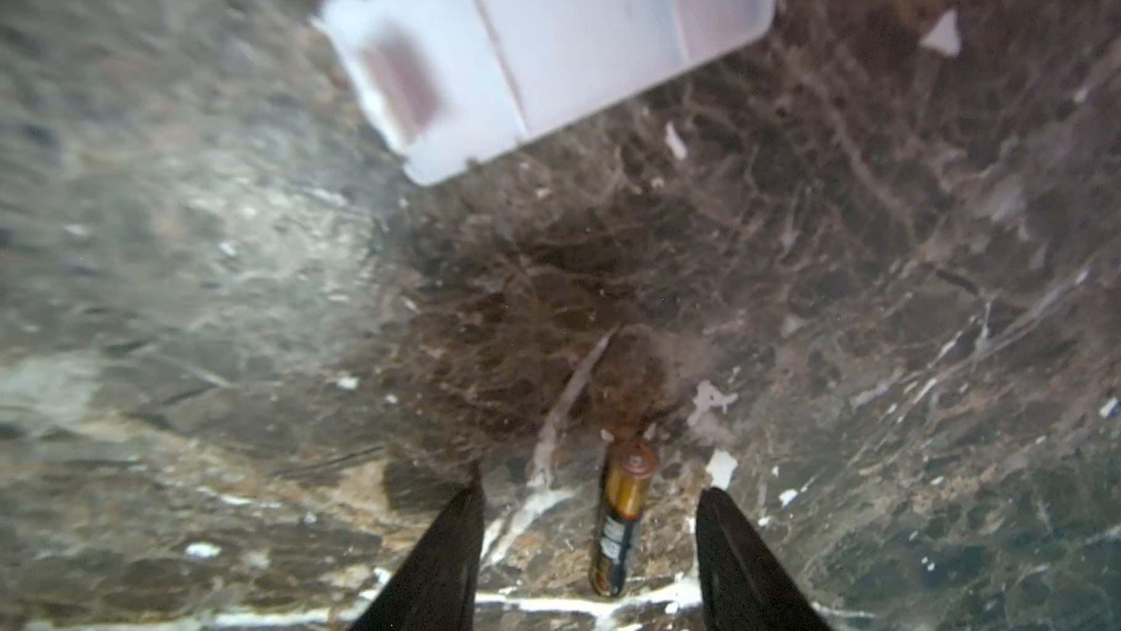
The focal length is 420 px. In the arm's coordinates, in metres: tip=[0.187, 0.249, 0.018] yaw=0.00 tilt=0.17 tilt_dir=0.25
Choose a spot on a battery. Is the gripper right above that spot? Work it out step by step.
Battery: pixel (631, 465)
Where the gripper would land: (576, 480)
Gap right in the image ≈ 0.012 m
Gap up in the image ≈ 0.007 m
Image right, in the arm's axes = (cos(yaw), sin(yaw)) = (cos(0.00), sin(0.00)) = (1.000, 0.000)
Image up, in the arm's axes = (-sin(yaw), cos(yaw)) = (0.000, 1.000)
Move = gap right * image right + gap up * image up = 0.012 * (1.000, 0.000) + 0.007 * (0.000, 1.000) = (0.012, 0.007) m
Goal = tip + move = (0.187, 0.249) + (0.012, 0.007) = (0.199, 0.256) m
Length of the move = sqrt(0.012^2 + 0.007^2) = 0.014 m
Lined up (within 0.02 m)? 0.014 < 0.02, so yes
